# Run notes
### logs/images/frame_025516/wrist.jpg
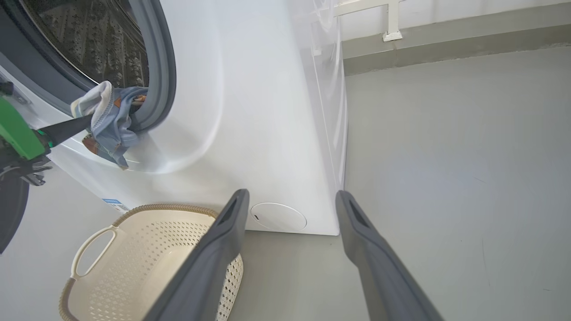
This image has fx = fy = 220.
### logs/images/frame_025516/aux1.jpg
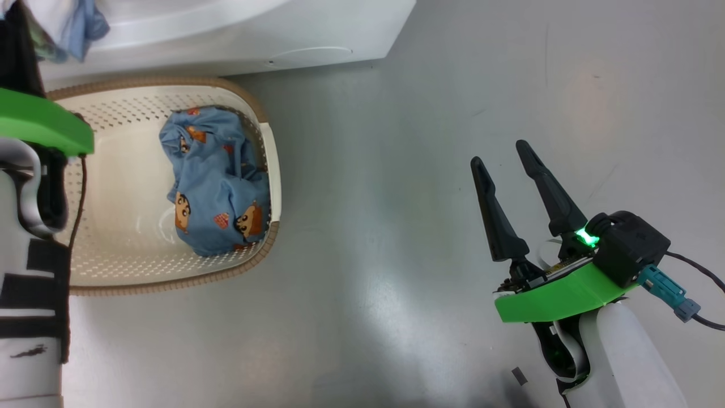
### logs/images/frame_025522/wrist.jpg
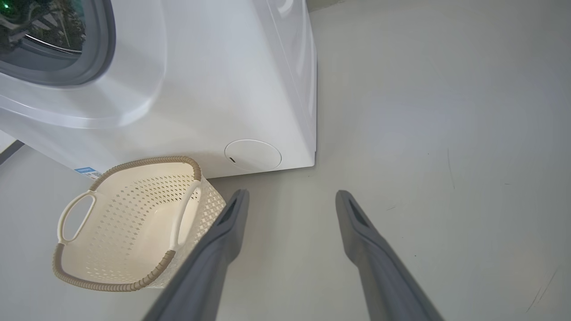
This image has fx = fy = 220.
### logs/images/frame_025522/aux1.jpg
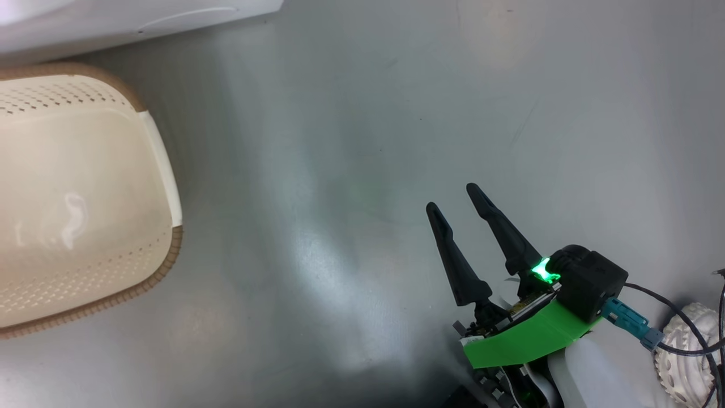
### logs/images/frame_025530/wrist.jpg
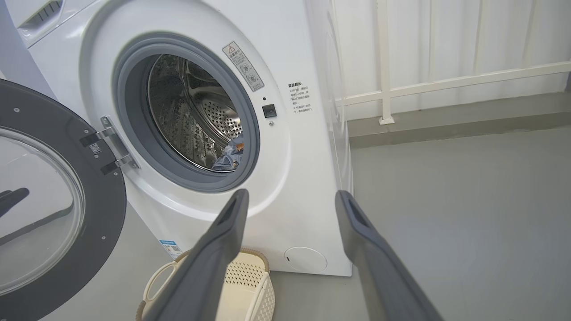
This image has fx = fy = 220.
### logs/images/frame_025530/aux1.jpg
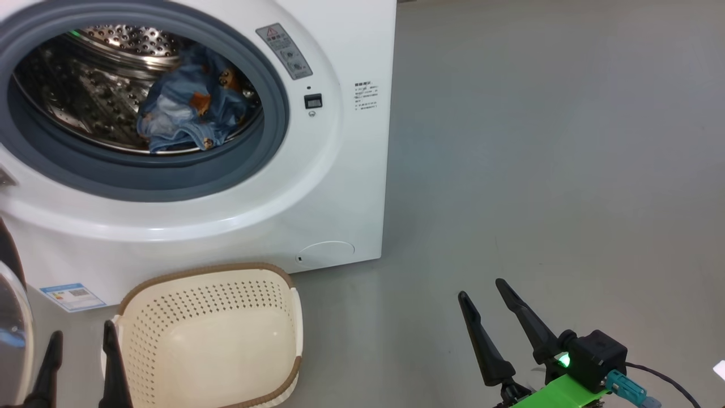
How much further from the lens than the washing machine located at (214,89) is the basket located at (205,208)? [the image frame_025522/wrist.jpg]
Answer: About 7.7cm.
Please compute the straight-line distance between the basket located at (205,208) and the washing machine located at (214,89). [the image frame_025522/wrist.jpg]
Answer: About 19.5cm.
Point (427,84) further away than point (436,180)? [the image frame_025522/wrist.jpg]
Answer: Yes.
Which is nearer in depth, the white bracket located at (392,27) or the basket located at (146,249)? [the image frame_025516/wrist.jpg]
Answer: The basket.
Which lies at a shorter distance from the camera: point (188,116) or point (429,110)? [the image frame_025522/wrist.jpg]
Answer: Point (188,116).
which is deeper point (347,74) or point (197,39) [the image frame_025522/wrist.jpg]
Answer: Point (347,74).
